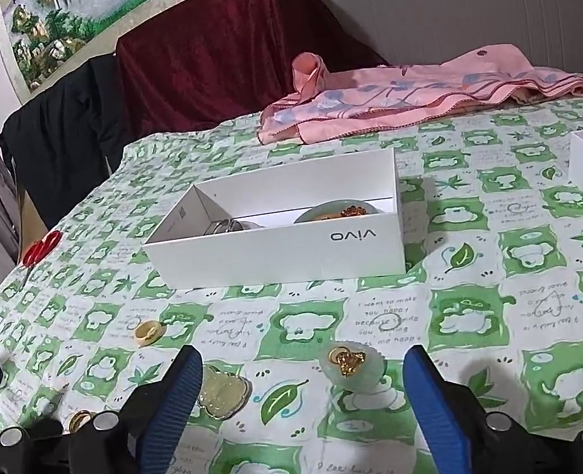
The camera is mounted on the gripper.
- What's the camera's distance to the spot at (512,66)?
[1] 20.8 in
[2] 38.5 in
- 1
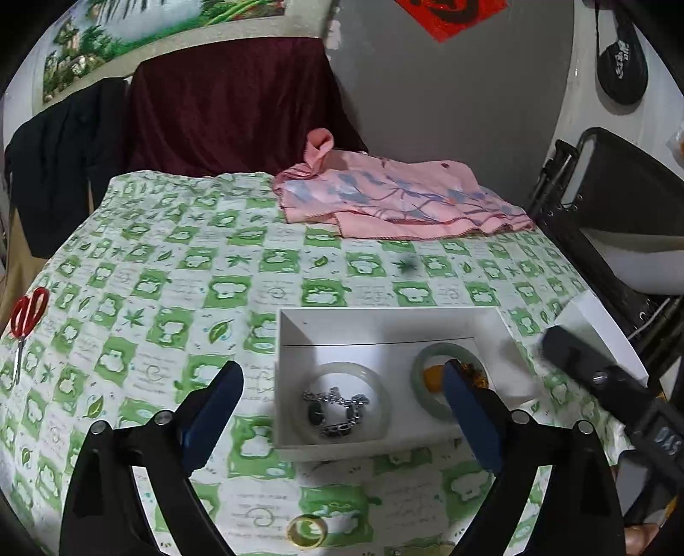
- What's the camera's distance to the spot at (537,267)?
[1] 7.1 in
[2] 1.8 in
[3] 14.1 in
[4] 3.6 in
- 3
